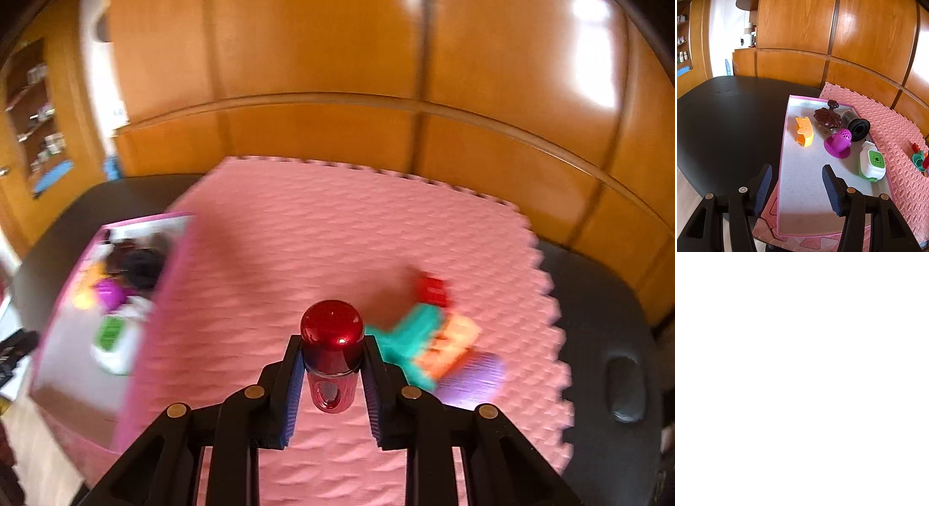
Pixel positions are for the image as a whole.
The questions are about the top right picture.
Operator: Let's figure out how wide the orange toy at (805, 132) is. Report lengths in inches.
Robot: 1.2 inches
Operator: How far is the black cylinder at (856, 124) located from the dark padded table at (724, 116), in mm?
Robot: 360 millimeters
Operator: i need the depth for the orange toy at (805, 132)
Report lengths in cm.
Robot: 21.0 centimeters
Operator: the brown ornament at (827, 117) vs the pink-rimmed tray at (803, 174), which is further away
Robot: the brown ornament
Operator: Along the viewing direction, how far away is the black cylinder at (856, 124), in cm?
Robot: 21.9 centimeters
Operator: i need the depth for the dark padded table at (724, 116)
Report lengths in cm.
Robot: 31.6 centimeters
